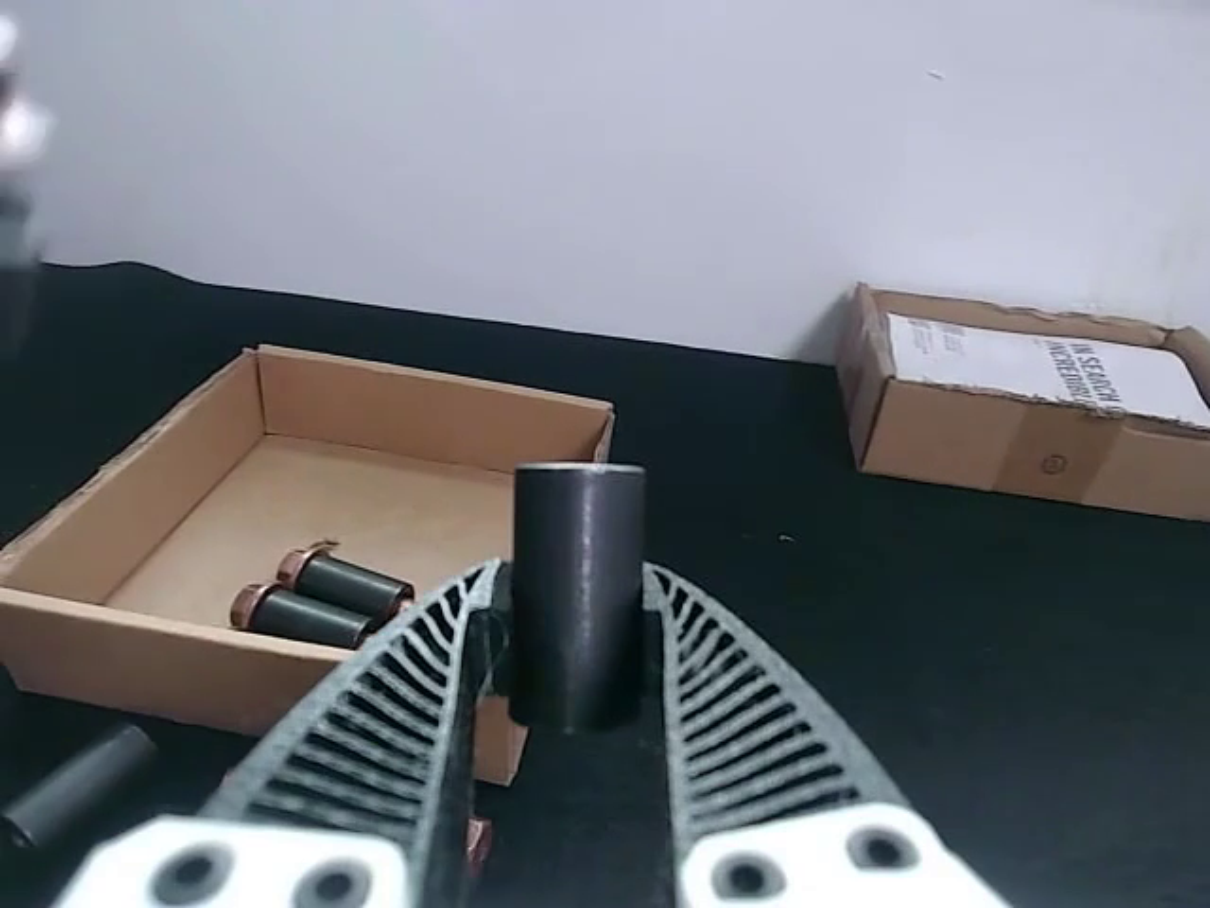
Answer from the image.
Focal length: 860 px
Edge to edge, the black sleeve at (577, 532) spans 0.018m.
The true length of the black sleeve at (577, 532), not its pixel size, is 0.037m.
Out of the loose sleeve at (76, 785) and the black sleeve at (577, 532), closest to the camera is the black sleeve.
